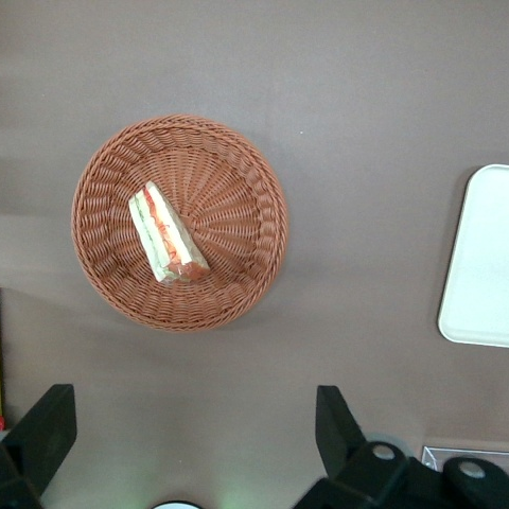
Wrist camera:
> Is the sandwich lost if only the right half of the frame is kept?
Yes.
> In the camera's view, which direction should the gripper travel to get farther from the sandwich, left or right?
Right.
